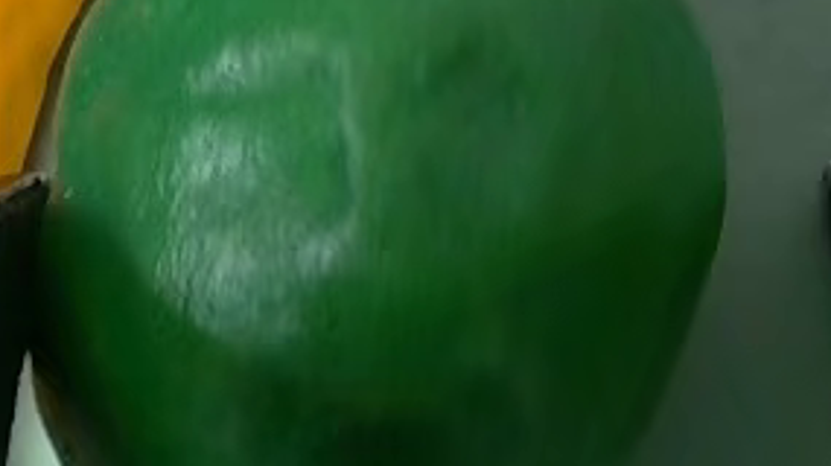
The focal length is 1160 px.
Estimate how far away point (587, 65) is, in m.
0.075
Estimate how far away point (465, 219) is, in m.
0.071
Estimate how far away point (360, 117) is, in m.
0.073
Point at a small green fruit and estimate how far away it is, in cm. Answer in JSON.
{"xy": [383, 231], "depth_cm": 7.1}
